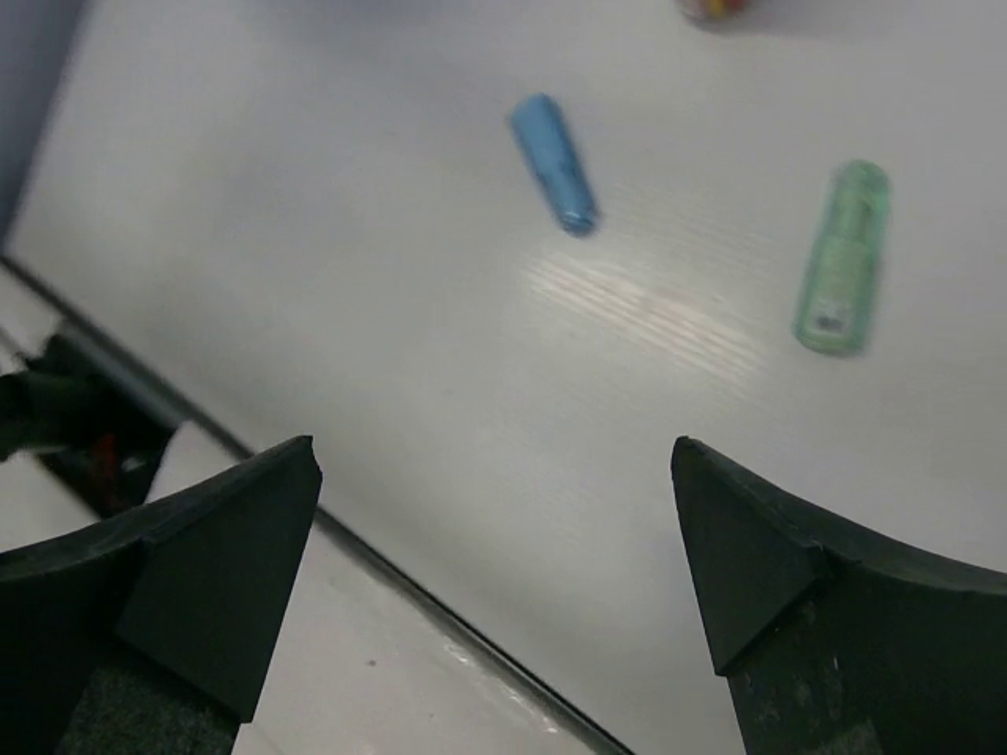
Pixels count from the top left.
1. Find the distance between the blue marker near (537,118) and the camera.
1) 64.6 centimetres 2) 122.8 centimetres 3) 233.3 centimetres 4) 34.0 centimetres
4
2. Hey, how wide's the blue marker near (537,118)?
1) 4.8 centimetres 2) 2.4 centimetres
2
